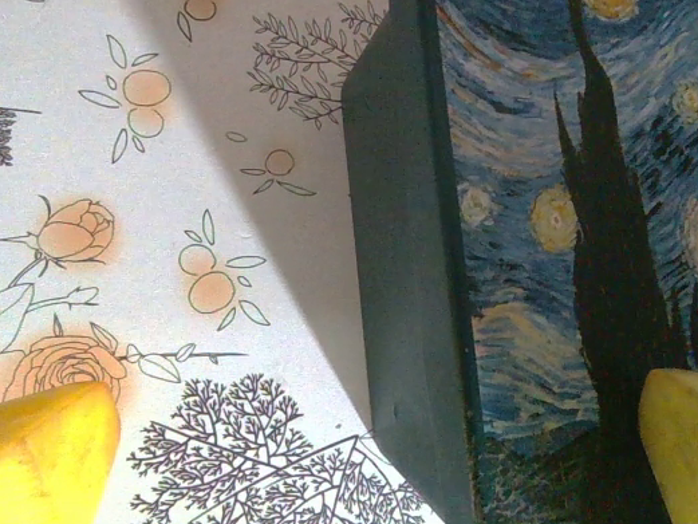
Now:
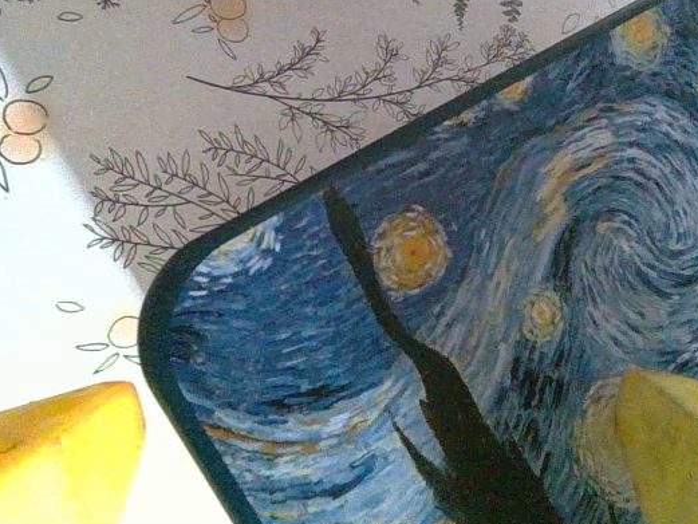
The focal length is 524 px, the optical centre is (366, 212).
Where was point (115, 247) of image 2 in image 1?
[272, 91]
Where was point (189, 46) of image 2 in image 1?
out of view
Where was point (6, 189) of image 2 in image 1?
[189, 39]
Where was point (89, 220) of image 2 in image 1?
[251, 69]
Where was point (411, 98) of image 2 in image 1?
out of view
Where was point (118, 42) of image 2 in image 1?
out of view
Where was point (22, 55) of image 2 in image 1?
out of view
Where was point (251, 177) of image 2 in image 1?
hidden
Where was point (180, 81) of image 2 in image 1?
out of view
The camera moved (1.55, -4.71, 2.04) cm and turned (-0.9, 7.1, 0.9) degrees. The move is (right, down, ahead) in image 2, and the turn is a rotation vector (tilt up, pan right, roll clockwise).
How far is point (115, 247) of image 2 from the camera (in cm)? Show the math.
In image 1: (272, 91)
Lens distortion: small
Corrected for the turn = (272, 91) rotated by (0.9, -7.1, -0.9) degrees = (201, 80)
Parallax in y = 80 - 247 = -167 px
Pixels from centre = 80 - 212 = -132 px
Depth = (focal length * move down - pixels from centre * move ahead) / parallax = (524 * (-4.71) - (-132) * 2.04) / (-167) = (-2468.04 - (-269.28)) / (-167) = -2198.76 / (-167) = 13.2 cm
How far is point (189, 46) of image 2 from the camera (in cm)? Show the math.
In image 1: out of view, so can't triangulate
Estimated depth ~ 14.5 cm
